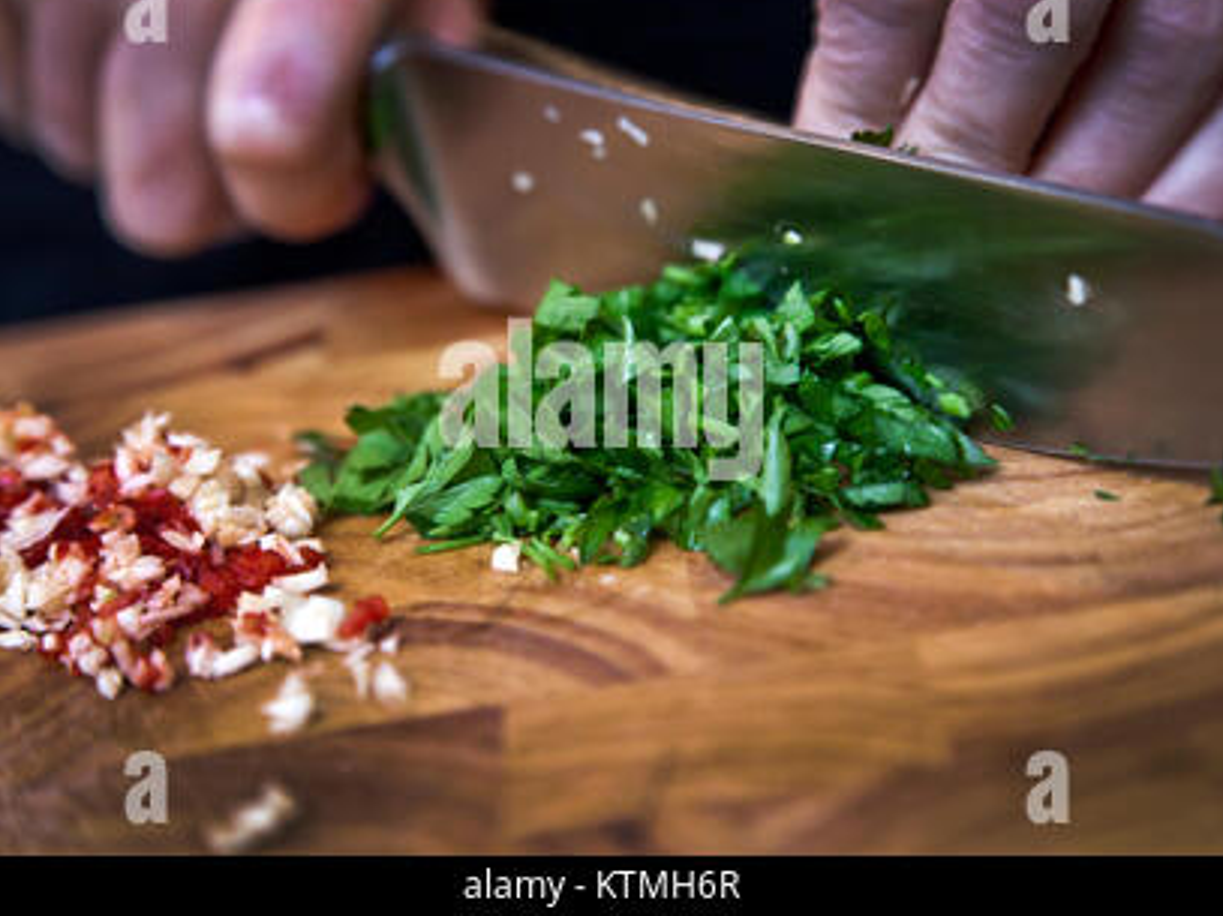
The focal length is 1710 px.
wondering how long the green herb pile @ 668,491 is
(A) 32mm
(B) 120mm
(C) 231mm
(D) 62mm

(B)

